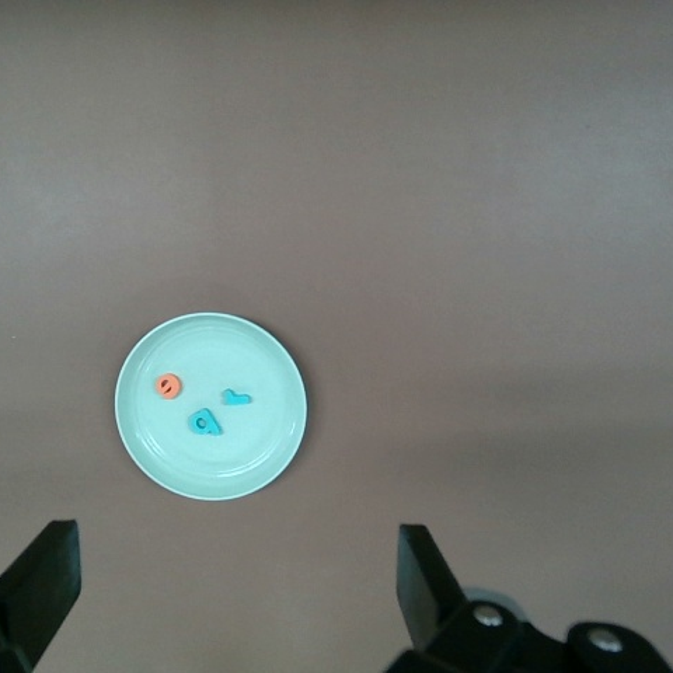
- What is the forward (approach-axis) distance from the jaw tips to the green plate at column 218, row 351?
- 16.1 inches
- The green plate at column 218, row 351 - right of the hand or not?
- no
